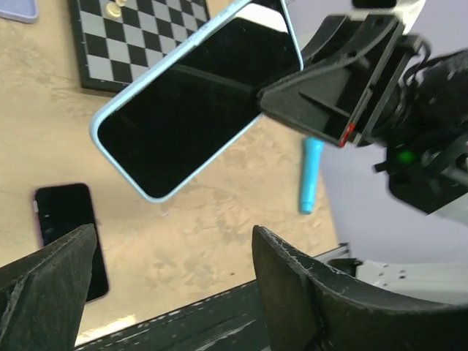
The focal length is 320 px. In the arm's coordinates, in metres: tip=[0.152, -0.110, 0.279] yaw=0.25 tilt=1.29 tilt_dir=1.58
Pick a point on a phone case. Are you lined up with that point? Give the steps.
Phone case: pixel (216, 22)
Spot straight below the gripper: (24, 266)
Error right in the image ≈ 0.012 m
Error up in the image ≈ 0.119 m
Image right, in the arm's axes = (cos(yaw), sin(yaw)) = (cos(0.25), sin(0.25)) = (0.969, 0.247)
Image up, in the arm's axes = (-sin(yaw), cos(yaw)) = (-0.247, 0.969)
Move = error right × image right + error up × image up = 0.012 × (0.969, 0.247) + 0.119 × (-0.247, 0.969) = (-0.018, 0.118) m
New position = tip + move = (0.152, -0.110) + (-0.018, 0.118) = (0.134, 0.008) m
Length of the move = √((-0.018)² + 0.118²) = 0.119 m
Lined up (within 0.02 m)? 0.119 ≥ 0.02, so no
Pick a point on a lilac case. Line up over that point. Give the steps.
Lilac case: pixel (25, 16)
Spot straight below the gripper: (24, 266)
Error right in the image ≈ -0.057 m
Error up in the image ≈ 0.314 m
Image right, in the arm's axes = (cos(yaw), sin(yaw)) = (cos(0.25), sin(0.25)) = (0.969, 0.247)
Image up, in the arm's axes = (-sin(yaw), cos(yaw)) = (-0.247, 0.969)
Move = error right × image right + error up × image up = -0.057 × (0.969, 0.247) + 0.314 × (-0.247, 0.969) = (-0.133, 0.290) m
New position = tip + move = (0.152, -0.110) + (-0.133, 0.290) = (0.019, 0.180) m
Length of the move = √((-0.133)² + 0.290²) = 0.319 m
Lined up before the move (within 0.02 m)? 0.319 ≥ 0.02, so no
